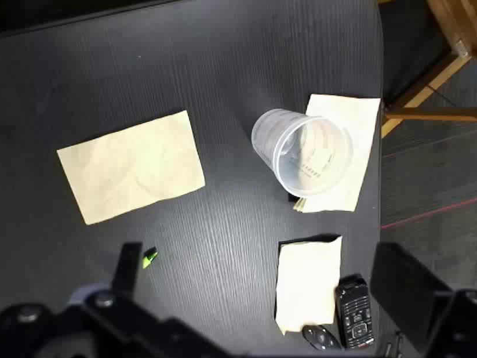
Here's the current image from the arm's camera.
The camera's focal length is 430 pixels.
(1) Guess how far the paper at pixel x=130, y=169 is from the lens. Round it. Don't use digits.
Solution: Fifty-four centimetres
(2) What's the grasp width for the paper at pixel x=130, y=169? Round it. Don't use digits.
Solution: Ten centimetres
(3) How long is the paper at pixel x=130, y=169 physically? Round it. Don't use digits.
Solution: Seventeen centimetres
